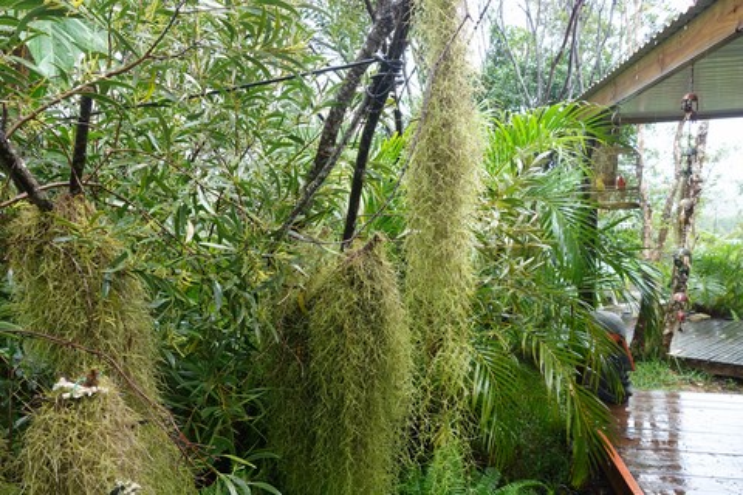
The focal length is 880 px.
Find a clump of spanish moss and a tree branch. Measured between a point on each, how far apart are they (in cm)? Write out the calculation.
Clump of spanish moss: at (79, 293), depth: about 287.7 cm
Tree branch: at (81, 144), depth: about 301.1 cm
Difference across the image: about 50.1 cm
Depth difference = 301.1 - 287.7 = 13.4 cm
Distance = sqrt(difference across the image^2 + depth difference^2) = sqrt(50.1^2 + 13.4^2) = 51.9 cm
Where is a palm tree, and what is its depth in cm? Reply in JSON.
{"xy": [544, 283], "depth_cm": 475.3}
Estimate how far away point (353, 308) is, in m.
3.19
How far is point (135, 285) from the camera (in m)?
2.96
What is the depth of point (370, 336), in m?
3.20
